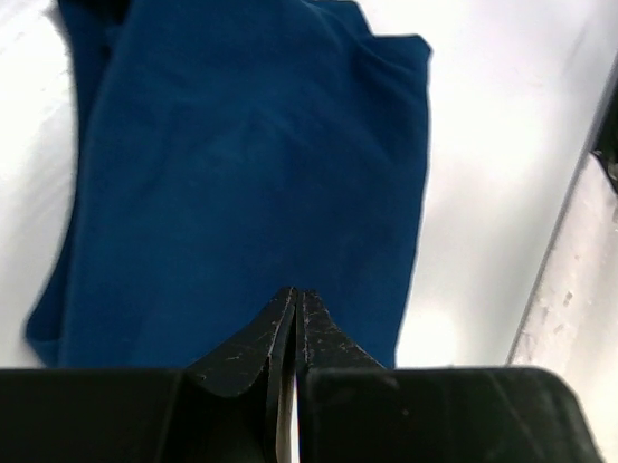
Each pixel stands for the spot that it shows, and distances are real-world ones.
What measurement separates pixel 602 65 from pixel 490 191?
0.305m

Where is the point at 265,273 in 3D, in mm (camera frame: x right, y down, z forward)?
(-23, 23, 234)

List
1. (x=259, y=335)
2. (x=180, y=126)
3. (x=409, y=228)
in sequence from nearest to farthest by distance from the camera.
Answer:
(x=259, y=335), (x=180, y=126), (x=409, y=228)

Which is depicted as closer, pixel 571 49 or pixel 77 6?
pixel 77 6

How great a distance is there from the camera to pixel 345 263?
0.847 feet

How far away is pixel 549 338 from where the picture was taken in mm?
414

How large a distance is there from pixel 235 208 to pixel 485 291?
0.240m

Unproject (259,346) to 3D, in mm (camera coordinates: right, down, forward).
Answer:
(-10, 24, 91)

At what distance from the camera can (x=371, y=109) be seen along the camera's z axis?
26.9 cm

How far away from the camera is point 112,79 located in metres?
0.195

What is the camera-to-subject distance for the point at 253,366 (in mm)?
79

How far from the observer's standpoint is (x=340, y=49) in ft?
0.850

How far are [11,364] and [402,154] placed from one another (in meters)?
0.231

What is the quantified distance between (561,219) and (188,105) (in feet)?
1.310

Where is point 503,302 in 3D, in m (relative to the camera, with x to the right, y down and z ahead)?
(0.171, 0.063, 0.378)

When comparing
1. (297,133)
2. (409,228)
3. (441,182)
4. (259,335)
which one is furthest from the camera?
(441,182)

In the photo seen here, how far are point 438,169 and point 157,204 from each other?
0.717 ft

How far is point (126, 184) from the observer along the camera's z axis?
19.9 cm

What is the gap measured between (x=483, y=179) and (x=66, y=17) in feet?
1.028

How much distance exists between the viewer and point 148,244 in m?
0.202

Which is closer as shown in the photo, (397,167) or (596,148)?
(397,167)

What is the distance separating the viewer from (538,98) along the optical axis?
1.423 ft

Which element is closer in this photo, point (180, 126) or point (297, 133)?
point (180, 126)
